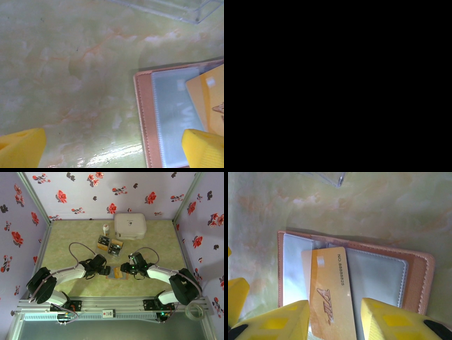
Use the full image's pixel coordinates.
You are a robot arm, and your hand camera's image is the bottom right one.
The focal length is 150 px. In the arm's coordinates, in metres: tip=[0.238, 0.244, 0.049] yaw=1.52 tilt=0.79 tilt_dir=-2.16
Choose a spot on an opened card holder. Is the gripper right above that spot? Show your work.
Opened card holder: pixel (417, 273)
Spot straight below the gripper: (361, 291)
Error right in the image ~ 0.037 m
Error up in the image ~ 0.018 m
Image right, in the arm's axes = (cos(yaw), sin(yaw)) = (cos(1.52), sin(1.52)) = (0.051, 0.999)
Image up, in the arm's axes = (-sin(yaw), cos(yaw)) = (-0.999, 0.051)
Move = error right * image right + error up * image up = 0.037 * (0.051, 0.999) + 0.018 * (-0.999, 0.051) = (-0.016, 0.038) m
New position = tip + move = (0.238, 0.244) + (-0.016, 0.038) = (0.222, 0.282) m
Length of the move = sqrt((-0.016)**2 + 0.038**2) = 0.041 m
Lined up (within 0.02 m)? 0.041 >= 0.02, so no
